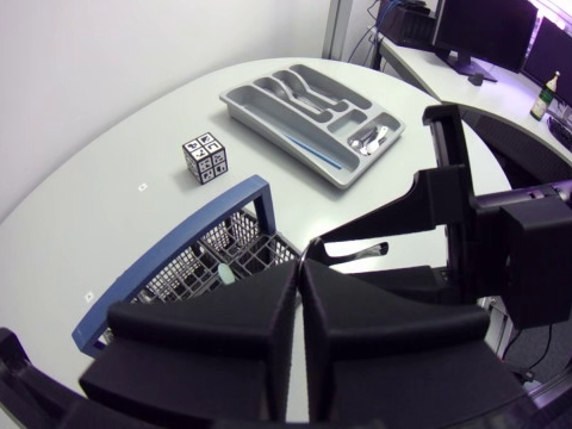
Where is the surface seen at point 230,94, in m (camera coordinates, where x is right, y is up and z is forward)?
(-0.132, 0.276, 0.576)

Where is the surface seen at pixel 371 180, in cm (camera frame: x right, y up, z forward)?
(16.9, 6.6, 51.4)

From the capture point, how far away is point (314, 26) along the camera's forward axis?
1.01 m

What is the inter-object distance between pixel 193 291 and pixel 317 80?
0.64 meters

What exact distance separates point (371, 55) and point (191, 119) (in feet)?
3.86

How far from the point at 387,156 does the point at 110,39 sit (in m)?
0.71

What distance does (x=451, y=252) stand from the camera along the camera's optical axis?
5.26 inches

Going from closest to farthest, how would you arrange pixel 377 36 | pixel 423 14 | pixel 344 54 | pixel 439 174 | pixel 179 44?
1. pixel 439 174
2. pixel 179 44
3. pixel 423 14
4. pixel 377 36
5. pixel 344 54

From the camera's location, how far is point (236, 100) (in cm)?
60.3

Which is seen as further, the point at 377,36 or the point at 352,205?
the point at 377,36

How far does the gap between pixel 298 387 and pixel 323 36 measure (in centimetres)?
138.1

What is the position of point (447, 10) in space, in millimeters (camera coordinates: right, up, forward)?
(646, 813, 705)

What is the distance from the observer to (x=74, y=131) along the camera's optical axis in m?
0.50

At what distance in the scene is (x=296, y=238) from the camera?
0.43 m

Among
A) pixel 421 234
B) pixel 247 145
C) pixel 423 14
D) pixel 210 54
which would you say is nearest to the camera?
pixel 421 234

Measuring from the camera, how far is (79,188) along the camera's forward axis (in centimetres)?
46.3

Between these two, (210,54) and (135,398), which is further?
(210,54)

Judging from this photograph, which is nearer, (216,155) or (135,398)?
(135,398)

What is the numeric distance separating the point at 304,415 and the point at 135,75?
2.623 ft

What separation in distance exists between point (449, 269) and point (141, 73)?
2.515 feet

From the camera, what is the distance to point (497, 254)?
10.2 cm

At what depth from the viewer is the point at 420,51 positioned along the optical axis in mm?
1026

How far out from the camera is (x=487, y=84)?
0.94 meters
